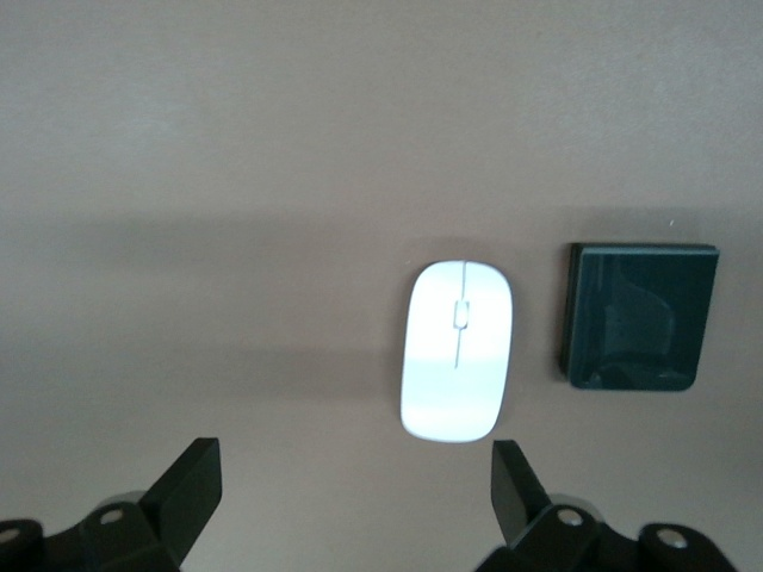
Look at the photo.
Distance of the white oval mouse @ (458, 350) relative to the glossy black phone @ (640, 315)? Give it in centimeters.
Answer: 10.1
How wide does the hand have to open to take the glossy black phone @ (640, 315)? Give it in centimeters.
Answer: 7.4
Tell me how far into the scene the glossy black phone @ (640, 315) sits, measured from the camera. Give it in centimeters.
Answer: 24.9
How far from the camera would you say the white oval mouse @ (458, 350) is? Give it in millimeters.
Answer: 251
